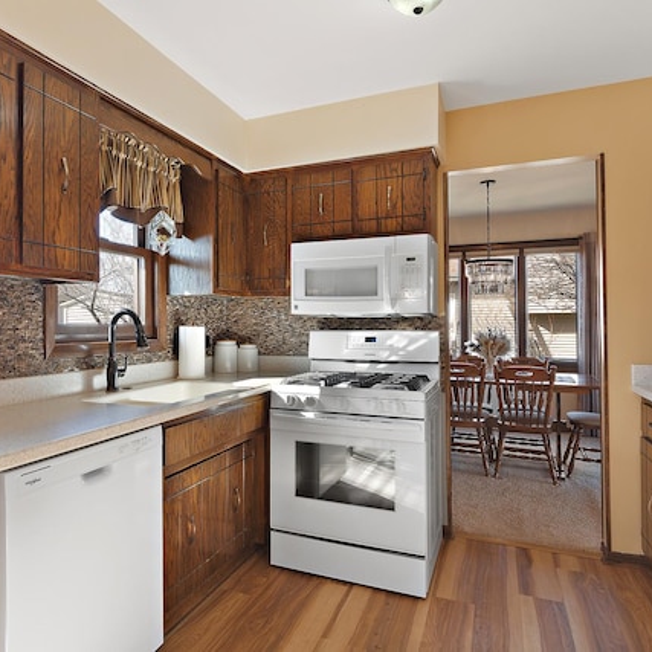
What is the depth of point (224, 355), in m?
3.154
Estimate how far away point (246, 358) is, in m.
3.238
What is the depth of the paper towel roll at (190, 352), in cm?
287.5
